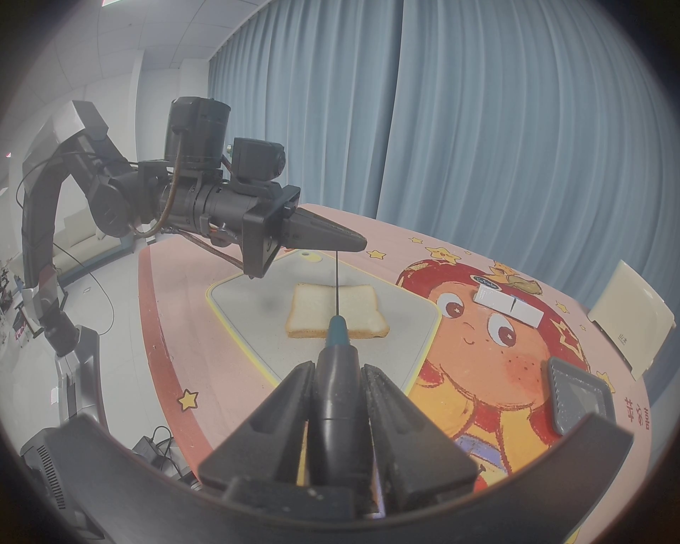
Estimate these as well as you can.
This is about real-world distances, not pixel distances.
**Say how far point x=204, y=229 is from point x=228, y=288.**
about 11.3 cm

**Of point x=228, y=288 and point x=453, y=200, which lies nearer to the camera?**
point x=228, y=288

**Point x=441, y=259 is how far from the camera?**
about 35.6 cm

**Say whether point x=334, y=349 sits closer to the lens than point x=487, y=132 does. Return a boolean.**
true

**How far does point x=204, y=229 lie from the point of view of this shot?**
about 12.8 cm

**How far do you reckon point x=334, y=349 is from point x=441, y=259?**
about 35.5 cm

